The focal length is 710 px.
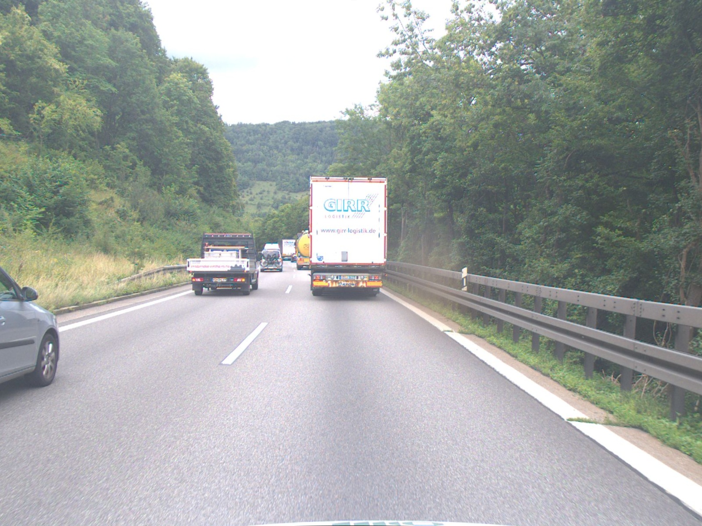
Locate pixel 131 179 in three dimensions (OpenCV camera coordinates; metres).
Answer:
(-22.64, -8.25, 72.92)

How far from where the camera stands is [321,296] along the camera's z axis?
24876mm

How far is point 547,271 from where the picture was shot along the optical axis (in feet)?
71.2

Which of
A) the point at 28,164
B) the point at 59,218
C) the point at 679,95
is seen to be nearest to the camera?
the point at 679,95

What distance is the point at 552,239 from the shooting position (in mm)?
21373

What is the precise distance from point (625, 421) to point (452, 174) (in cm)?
3389

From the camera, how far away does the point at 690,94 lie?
14620 millimetres

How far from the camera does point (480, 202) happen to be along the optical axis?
126 feet

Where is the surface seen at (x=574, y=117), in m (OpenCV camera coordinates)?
(6.37, -3.95, 20.14)

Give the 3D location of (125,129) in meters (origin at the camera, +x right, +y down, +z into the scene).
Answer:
(-25.35, -14.29, 79.62)

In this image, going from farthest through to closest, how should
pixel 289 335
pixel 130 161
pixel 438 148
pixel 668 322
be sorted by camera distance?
pixel 130 161, pixel 438 148, pixel 289 335, pixel 668 322

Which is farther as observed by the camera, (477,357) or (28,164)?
(28,164)

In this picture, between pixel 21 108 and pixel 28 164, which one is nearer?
pixel 28 164

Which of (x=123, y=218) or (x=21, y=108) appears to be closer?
(x=123, y=218)

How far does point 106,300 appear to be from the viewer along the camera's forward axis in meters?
20.9

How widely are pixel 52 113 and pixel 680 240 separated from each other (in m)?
55.9

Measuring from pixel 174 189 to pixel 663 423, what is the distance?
68075mm

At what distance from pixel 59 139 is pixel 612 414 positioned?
71684 millimetres

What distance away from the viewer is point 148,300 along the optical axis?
73.8 ft

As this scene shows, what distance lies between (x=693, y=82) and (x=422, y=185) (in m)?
34.3

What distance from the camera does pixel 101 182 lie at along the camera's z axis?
67424 mm

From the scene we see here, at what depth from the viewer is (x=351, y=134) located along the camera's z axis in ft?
244

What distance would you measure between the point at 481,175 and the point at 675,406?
28.7 meters
